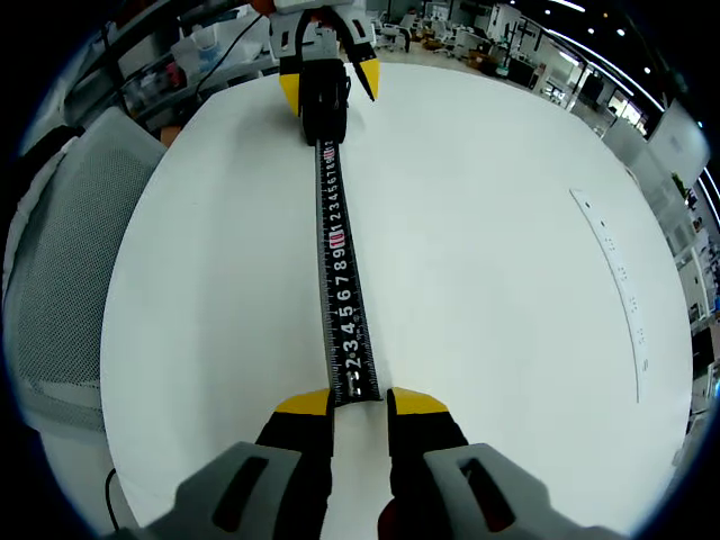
Find the real distance, not the image one, between the surface at <451, 277> and the surface at <294, 217>. (in m)
Answer:
0.127
quick q: the surface at <446, 399> farther from cam than the surface at <451, 277>?
Answer:
No.
Tell me the distance from the viewpoint to the surface at <480, 113>. (in m)
Answer:
0.283
how far away is the surface at <503, 233> from the camera in this shot
(in m)
Answer:
0.179
